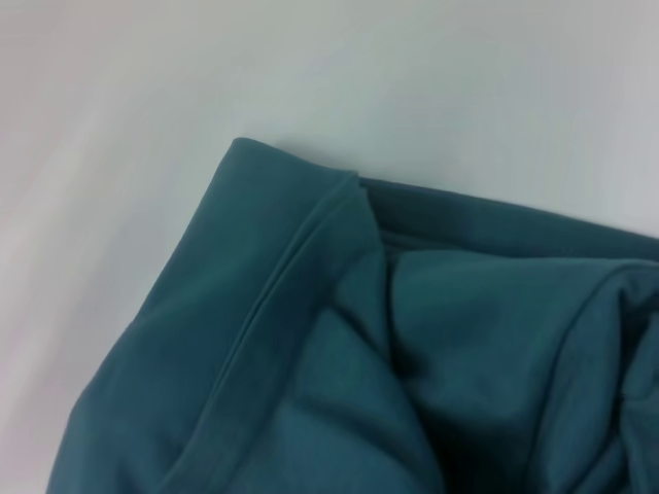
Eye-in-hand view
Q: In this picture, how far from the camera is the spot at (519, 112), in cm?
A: It's 27.7 cm away.
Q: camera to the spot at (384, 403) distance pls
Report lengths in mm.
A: 209 mm, roughly.
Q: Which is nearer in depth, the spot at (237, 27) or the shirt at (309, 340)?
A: It's the shirt at (309, 340).
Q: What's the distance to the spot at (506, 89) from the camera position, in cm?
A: 28.3 cm or so.
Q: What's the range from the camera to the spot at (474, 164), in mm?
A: 278 mm.
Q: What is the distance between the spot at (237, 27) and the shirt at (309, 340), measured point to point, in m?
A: I get 0.228 m.
